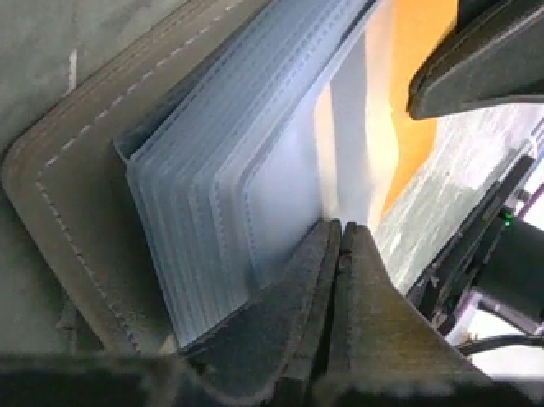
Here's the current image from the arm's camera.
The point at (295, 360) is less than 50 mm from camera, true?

No.

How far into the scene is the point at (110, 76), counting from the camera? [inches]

3.8 in.

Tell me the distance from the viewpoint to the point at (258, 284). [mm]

125 mm.

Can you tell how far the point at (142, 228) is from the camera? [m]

0.117 m.

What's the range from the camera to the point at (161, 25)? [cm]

10.2 cm.

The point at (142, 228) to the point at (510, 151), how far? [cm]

40.7 cm.

